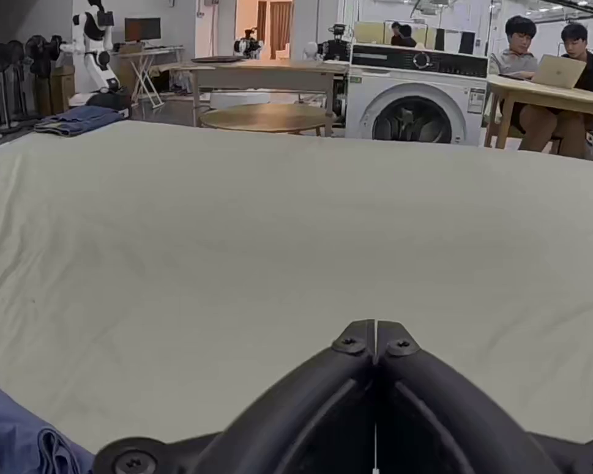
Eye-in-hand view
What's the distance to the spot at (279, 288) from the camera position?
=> 15.6 in from the camera.
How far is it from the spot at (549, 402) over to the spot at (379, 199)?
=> That's roughly 17.3 in.
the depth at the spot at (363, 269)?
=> 16.7 in from the camera.
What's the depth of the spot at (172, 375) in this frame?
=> Roughly 11.4 in from the viewpoint.
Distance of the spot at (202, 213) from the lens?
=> I'd say 21.6 in.
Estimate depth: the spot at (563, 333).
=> About 11.4 in.
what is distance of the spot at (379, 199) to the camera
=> Looks like 23.7 in.
